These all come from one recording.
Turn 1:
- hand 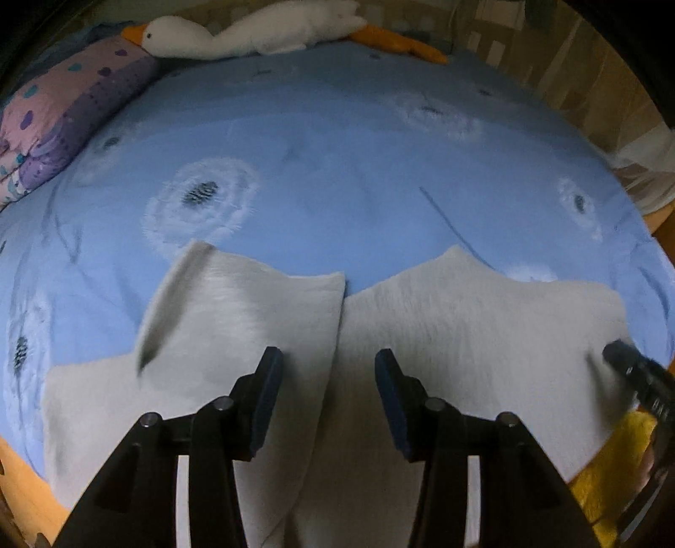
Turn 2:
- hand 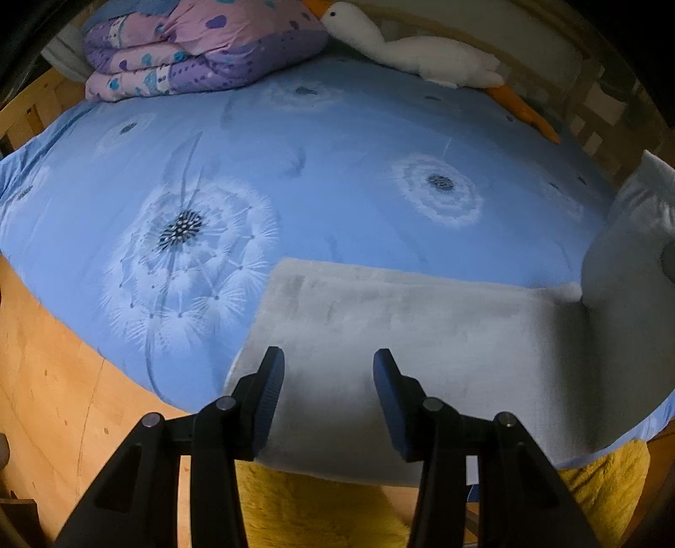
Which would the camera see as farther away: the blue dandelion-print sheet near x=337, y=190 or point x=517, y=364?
blue dandelion-print sheet near x=337, y=190

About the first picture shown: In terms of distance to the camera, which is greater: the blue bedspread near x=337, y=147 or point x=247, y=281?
blue bedspread near x=337, y=147

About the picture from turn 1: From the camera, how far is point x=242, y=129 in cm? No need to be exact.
28

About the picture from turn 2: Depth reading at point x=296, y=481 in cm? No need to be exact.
13

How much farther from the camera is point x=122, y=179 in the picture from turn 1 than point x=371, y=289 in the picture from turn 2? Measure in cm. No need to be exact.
4

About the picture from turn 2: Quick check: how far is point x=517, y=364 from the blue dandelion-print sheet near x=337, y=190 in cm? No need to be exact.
25

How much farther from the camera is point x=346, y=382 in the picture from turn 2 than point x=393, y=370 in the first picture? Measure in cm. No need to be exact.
6

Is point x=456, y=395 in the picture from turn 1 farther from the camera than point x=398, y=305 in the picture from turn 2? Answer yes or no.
no

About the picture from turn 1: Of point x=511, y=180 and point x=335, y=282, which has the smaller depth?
point x=335, y=282

